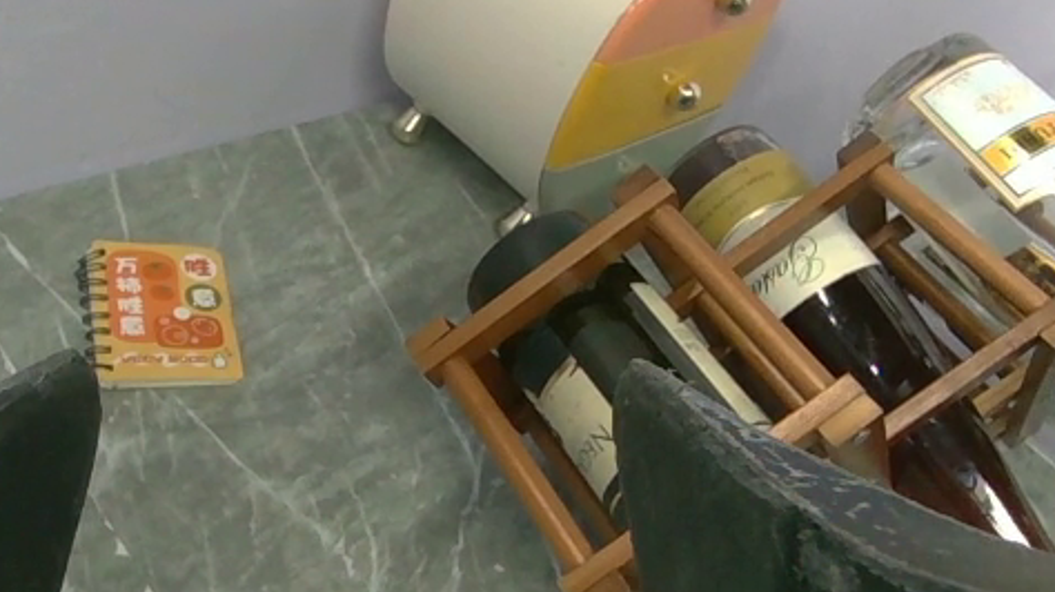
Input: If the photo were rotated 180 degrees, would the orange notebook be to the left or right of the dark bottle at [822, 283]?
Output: right
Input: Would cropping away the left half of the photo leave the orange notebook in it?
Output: no
